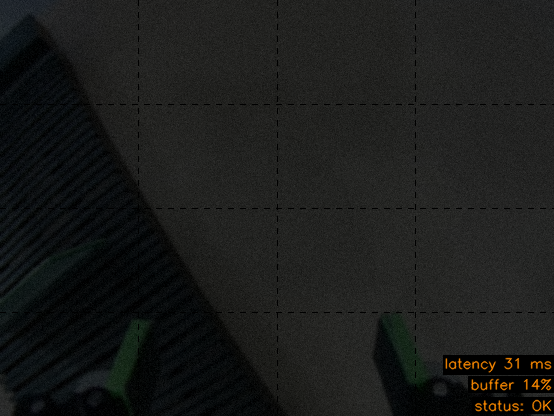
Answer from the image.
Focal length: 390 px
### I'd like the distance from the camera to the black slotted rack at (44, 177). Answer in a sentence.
The distance from the camera to the black slotted rack at (44, 177) is 9.7 inches.

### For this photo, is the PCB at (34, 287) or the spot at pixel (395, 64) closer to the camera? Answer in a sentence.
When the PCB at (34, 287) and the spot at pixel (395, 64) are compared by distance to the camera, the closer is the PCB at (34, 287).

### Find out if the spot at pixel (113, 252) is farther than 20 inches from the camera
No

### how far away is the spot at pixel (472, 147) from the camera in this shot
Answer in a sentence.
The spot at pixel (472, 147) has a depth from the camera of 9.7 inches.

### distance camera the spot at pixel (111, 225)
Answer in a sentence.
The camera sees the spot at pixel (111, 225) at a depth of 9.4 inches.

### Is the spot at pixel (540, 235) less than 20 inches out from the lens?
Yes

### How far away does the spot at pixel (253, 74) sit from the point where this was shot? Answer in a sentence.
The camera sees the spot at pixel (253, 74) at a depth of 10.5 inches.

